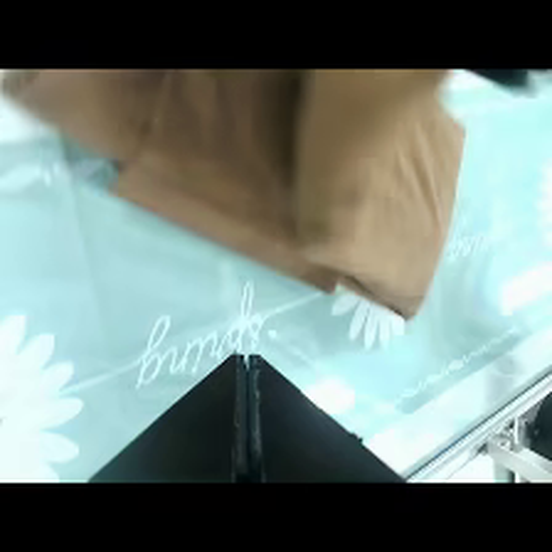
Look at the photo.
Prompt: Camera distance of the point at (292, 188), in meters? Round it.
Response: Roughly 0.40 m.

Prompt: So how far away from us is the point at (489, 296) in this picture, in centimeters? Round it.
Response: Roughly 57 cm.

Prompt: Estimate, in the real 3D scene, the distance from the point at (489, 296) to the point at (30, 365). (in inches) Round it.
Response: Roughly 17 in.

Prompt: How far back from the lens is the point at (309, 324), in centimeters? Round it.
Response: Roughly 42 cm.

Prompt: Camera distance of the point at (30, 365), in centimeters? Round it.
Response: Roughly 30 cm.

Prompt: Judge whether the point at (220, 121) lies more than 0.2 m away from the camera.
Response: Yes.

